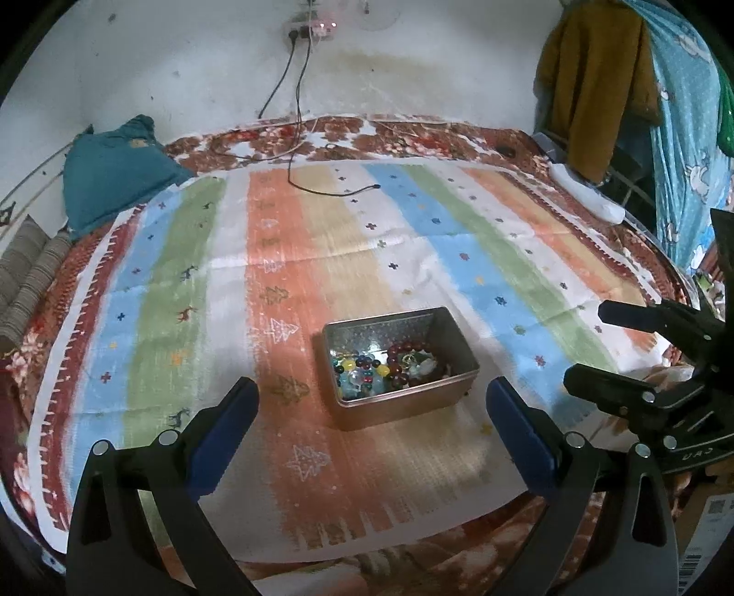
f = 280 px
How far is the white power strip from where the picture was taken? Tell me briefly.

The camera is 79 cm from the white power strip.

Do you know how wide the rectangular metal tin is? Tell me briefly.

It measures about 11 cm.

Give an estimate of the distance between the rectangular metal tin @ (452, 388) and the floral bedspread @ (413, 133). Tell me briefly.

Roughly 99 cm.

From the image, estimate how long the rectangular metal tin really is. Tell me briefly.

Best guess, 17 cm.

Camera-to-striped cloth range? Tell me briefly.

44 cm, roughly.

